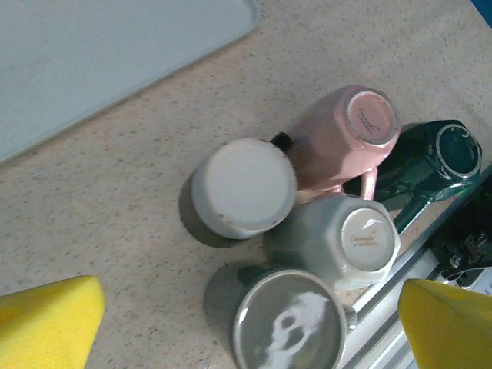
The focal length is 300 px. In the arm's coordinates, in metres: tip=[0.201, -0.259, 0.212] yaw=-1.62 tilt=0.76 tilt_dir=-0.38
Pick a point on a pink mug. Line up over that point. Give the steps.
Pink mug: pixel (344, 136)
Going straight down, the gripper lands at: (189, 269)
Offset right in the picture ≈ 0.101 m
Offset up in the picture ≈ 0.100 m
Picture right, in the arm's axes = (cos(yaw), sin(yaw)) = (cos(-1.62), sin(-1.62)) = (-0.049, -0.999)
Picture up, in the arm's axes = (-sin(yaw), cos(yaw)) = (0.999, -0.049)
Move = offset right · picture right + offset up · picture up = 0.101 · (-0.049, -0.999) + 0.100 · (0.999, -0.049) = (0.095, -0.106) m
Target = tip + move = (0.201, -0.259) + (0.095, -0.106) = (0.296, -0.365) m
Length of the move = √(0.095² + (-0.106)²) = 0.142 m
Lined up to begin with (within 0.02 m)? 0.142 ≥ 0.02, so no
